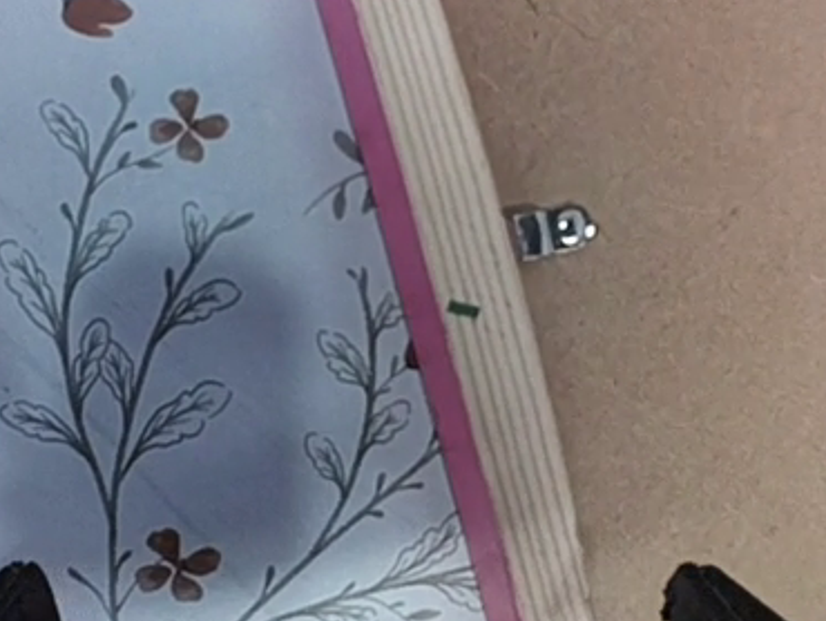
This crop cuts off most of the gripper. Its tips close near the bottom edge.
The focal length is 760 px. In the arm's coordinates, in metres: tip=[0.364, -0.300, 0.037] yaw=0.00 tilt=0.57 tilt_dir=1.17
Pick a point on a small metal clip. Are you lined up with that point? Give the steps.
Small metal clip: pixel (559, 231)
Spot straight below the gripper: (313, 543)
Offset right in the image ~ 0.040 m
Offset up in the image ~ 0.054 m
Image right, in the arm's axes = (cos(yaw), sin(yaw)) = (cos(0.00), sin(0.00)) = (1.000, 0.000)
Image up, in the arm's axes = (-sin(yaw), cos(yaw)) = (0.000, 1.000)
Move = offset right * image right + offset up * image up = 0.040 * (1.000, 0.000) + 0.054 * (0.000, 1.000) = (0.040, 0.054) m
Target = tip + move = (0.364, -0.300) + (0.040, 0.054) = (0.404, -0.246) m
Length of the move = sqrt(0.040**2 + 0.054**2) = 0.067 m
Lined up (within 0.02 m)? 0.067 >= 0.02, so no
